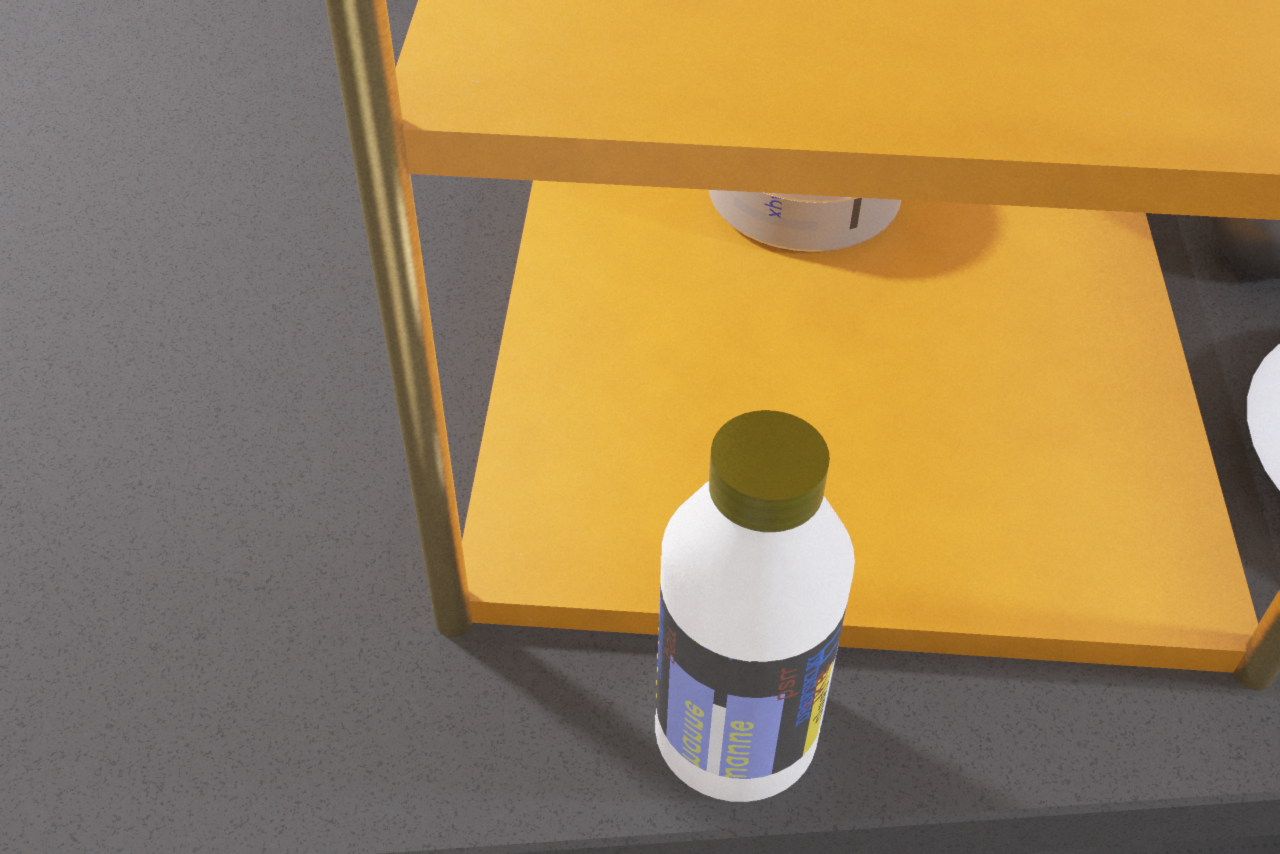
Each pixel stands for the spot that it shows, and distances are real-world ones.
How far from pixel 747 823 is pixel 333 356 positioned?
0.840 feet

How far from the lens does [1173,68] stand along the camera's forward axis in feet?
1.122

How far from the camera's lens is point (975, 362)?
0.542 meters

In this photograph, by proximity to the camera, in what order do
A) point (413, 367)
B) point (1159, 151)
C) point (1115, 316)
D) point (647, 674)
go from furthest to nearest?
point (1115, 316) > point (647, 674) > point (413, 367) > point (1159, 151)

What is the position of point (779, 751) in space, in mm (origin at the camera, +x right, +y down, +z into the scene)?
(42, 97, 410)

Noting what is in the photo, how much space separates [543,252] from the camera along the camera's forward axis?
584 millimetres

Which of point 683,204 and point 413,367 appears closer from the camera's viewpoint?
point 413,367

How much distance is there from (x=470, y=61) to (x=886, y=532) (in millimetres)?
232

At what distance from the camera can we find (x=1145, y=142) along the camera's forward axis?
1.054ft

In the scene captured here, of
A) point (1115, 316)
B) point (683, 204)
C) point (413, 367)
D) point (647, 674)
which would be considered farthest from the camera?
point (683, 204)

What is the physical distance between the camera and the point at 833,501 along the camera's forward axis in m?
0.495

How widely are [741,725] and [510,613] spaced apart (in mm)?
105

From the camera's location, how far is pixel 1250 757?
0.442 m

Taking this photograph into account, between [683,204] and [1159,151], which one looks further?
[683,204]

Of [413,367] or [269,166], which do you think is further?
[269,166]

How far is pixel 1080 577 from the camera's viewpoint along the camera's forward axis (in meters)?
0.473

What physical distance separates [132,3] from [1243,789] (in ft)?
2.122

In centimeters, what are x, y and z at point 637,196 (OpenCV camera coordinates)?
(-0.1, -10.2, 60.9)

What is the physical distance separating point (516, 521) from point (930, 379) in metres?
0.172

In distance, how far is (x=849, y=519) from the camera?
48.9 cm

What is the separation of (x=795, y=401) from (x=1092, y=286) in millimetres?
145

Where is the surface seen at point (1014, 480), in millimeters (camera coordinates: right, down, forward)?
(137, 20, 502)

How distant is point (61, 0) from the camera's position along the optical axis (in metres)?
0.736
